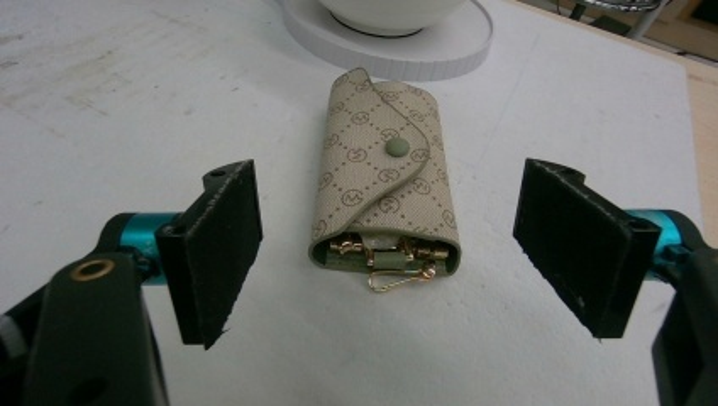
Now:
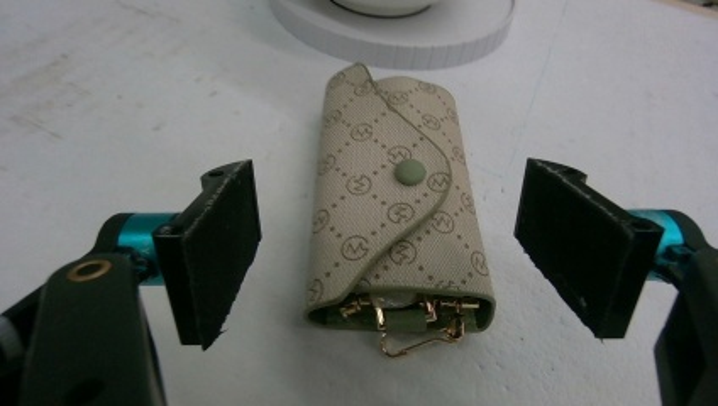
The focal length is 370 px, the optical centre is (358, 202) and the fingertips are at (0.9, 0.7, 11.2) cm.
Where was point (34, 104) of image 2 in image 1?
[85, 87]
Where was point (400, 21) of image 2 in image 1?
[395, 40]
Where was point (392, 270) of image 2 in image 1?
[380, 216]
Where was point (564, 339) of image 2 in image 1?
[517, 288]
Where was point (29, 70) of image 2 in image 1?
[80, 61]
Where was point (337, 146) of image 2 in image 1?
[340, 127]
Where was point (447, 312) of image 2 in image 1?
[423, 259]
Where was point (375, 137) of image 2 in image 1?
[370, 122]
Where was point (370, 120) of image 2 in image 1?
[367, 110]
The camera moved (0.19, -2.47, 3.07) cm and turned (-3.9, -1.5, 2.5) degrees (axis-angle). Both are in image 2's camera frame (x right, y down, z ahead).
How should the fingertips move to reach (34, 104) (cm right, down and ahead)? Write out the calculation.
Match in image 1: (85, 87)
Lens distortion: small
Corrected for the turn = (85, 87) rotated by (3.9, 1.5, -2.5) degrees = (88, 73)
Parallax in x = 88 - 34 = 54 px
Pixels from centre = 88 - 358 = -270 px
Depth = (focal length · move right - pixels from centre · move ahead) / parallax = (370 · 0.19 - (-270) · 3.07) / 54 = (70.3 - (-828.9)) / 54 = 899.2 / 54 = 16.7 cm
Right of the camera ≈ -14.8 cm
Down from the camera ≈ -4.5 cm
From the fingertips = (right, down, depth) - fingertips = (-14.8, -4.5, 16.7) - (0.9, 0.7, 11.2) = (-15.7, -5.2, 5.5) cm
Between the fingers? no
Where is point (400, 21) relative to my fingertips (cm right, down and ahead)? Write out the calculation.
Match in image 1: (395, 40)
Lens distortion: small
Corrected for the turn = (395, 40) rotated by (3.9, 1.5, -2.5) degrees = (398, 7)
Parallax in y = 7 - 21 = -14 px
Pixels from centre = 7 - 202 = -195 px
Depth = (focal length · move down - pixels from centre · move ahead) / parallax = (370 · (-2.47) - (-195) · 3.07) / (-14) = (-913.9 - (-598.65)) / (-14) = -315.25 / (-14) = 22.5 cm
Right of the camera = (x - centre x) · depth / focal length = (400 - 358) · 22.5 / 370 = 2.6 cm
Down from the camera = (y - centre y) · depth / focal length = (21 - 202) · 22.5 / 370 = -11.0 cm
From the fingertips = (right, down, depth) - fingertips = (2.6, -11.0, 22.5) - (0.9, 0.7, 11.2) = (1.7, -11.7, 11.3) cm
Between the fingers? no
